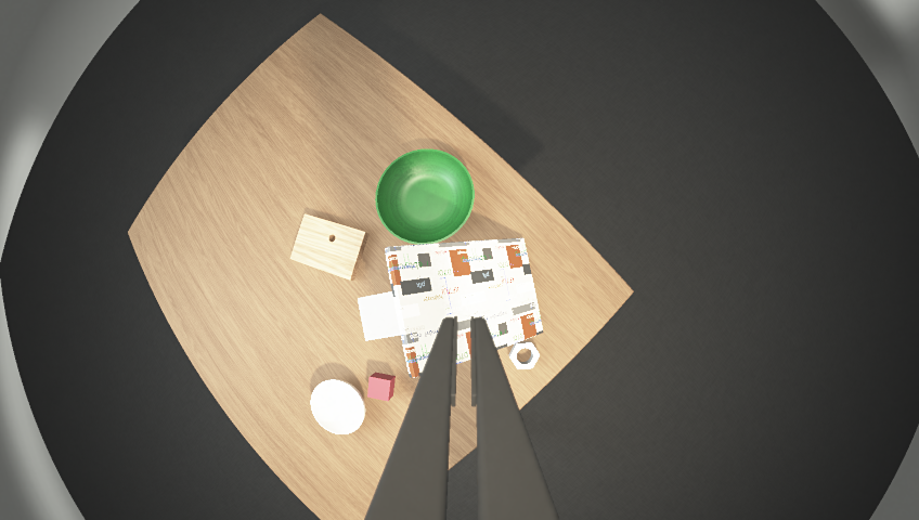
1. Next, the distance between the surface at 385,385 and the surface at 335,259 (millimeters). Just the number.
205
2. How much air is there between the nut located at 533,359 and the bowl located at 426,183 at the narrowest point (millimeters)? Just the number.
182
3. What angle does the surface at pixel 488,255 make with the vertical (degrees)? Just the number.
48
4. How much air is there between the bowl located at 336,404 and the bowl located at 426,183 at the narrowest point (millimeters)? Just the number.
231
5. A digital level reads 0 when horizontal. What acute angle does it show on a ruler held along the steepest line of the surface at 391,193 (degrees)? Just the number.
41
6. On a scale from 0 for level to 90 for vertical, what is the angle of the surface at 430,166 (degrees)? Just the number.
40
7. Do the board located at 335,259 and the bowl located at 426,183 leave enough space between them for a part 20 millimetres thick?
Yes.
